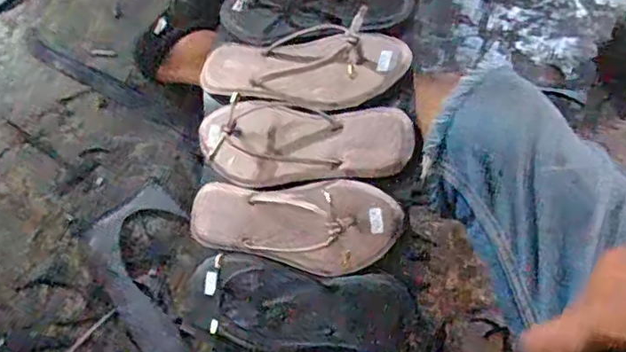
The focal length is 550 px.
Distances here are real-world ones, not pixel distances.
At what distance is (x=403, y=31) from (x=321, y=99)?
241 millimetres

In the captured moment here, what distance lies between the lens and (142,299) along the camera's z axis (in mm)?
632

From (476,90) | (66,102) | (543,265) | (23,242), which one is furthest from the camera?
(66,102)

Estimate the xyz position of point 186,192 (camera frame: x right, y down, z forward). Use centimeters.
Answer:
(-15.6, 2.1, 68.3)

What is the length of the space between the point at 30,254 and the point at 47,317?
0.274 feet

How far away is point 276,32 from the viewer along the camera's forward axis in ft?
2.07

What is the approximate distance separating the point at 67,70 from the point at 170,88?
154 mm

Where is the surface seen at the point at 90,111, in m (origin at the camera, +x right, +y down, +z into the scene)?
(-0.293, -0.085, 0.738)

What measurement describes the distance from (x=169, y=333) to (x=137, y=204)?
0.543ft

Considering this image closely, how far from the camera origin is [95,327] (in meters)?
0.63

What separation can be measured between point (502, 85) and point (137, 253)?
1.466 feet

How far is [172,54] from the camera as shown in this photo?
722 millimetres

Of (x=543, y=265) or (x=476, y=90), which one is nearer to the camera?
(x=543, y=265)

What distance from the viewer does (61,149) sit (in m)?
0.72

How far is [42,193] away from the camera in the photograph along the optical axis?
0.69 metres

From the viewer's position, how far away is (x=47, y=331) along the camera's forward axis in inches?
24.65

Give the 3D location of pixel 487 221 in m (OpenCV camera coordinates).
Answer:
(0.151, 0.039, 0.469)

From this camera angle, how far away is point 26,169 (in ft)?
2.30

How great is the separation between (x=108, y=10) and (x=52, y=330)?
0.45 metres

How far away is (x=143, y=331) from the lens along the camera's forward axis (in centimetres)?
61.9

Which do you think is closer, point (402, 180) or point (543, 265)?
point (543, 265)

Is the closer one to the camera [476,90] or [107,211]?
[476,90]

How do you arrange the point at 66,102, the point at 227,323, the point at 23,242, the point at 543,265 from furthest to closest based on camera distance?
the point at 66,102
the point at 23,242
the point at 227,323
the point at 543,265
